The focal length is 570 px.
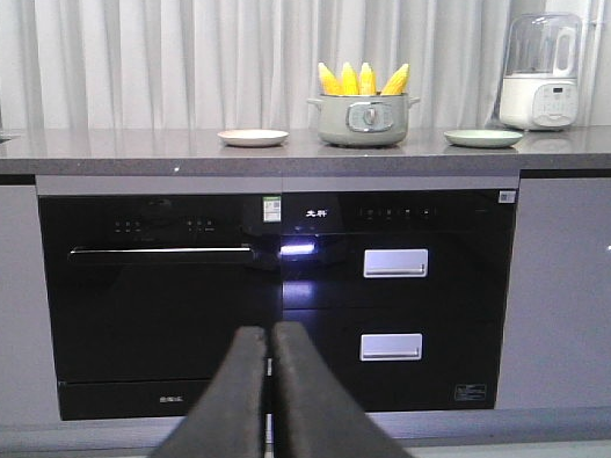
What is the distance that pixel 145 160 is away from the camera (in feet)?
4.362

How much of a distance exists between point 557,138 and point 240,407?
1.812 metres

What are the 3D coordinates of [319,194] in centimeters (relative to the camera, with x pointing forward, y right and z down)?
(140.4, 3.3, -8.5)

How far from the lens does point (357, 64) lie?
6.295 feet

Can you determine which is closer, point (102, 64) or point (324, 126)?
point (324, 126)

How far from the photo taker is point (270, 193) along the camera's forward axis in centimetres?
138.9

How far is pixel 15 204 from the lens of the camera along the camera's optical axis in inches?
52.09

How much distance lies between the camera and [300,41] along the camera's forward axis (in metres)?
1.897

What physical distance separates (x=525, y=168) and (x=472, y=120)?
63.2cm

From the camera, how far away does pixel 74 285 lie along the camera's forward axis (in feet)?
4.583

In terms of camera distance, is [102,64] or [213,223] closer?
[213,223]

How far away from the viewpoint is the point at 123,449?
1.554 meters

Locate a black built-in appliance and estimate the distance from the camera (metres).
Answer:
[159,302], 1.435 metres

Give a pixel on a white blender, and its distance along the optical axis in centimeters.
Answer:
(538, 72), 188.4 centimeters

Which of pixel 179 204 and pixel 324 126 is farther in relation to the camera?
pixel 324 126

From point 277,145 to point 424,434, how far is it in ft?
2.942

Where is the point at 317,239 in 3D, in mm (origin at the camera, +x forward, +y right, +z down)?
(1437, 28, 26)

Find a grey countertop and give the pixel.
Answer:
(119, 152)

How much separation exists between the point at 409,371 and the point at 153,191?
826 millimetres

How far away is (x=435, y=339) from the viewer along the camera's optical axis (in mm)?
1556
